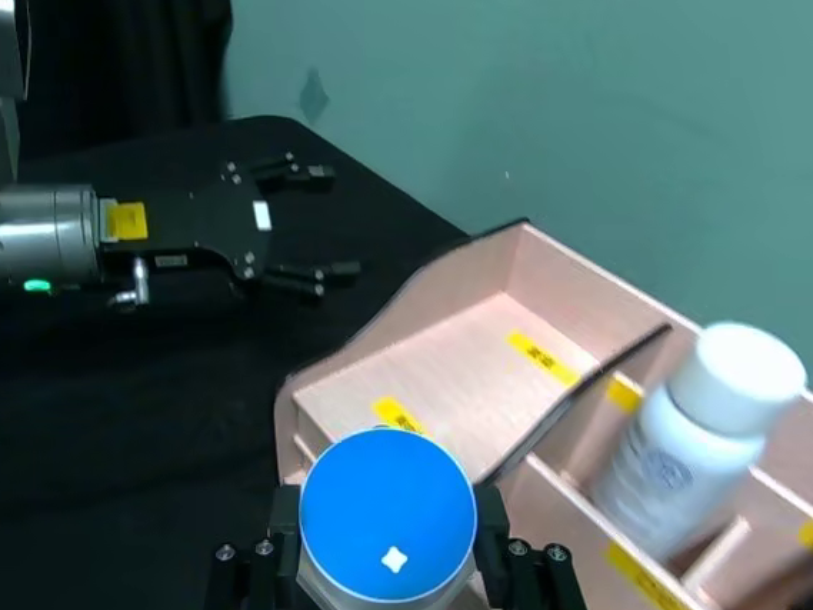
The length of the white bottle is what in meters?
I'd put the white bottle at 0.099 m.
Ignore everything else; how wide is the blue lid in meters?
Probably around 0.046 m.
